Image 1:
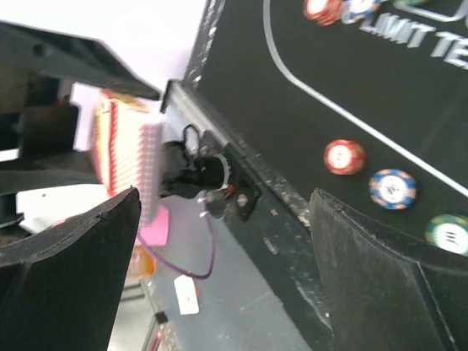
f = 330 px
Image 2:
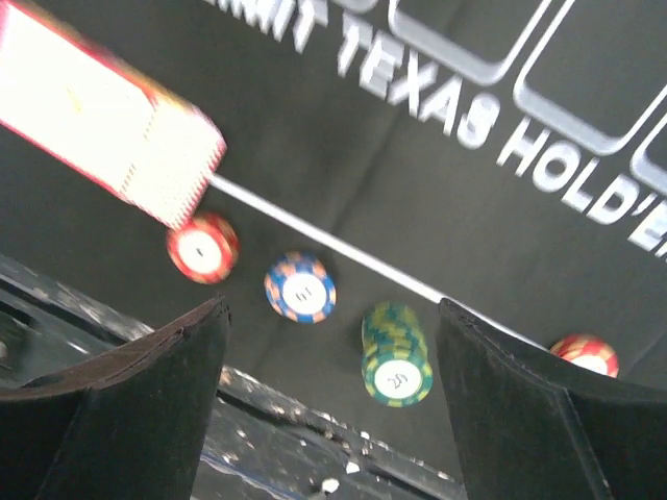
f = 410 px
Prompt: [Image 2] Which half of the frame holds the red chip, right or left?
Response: Left.

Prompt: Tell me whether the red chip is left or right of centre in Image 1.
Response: Right.

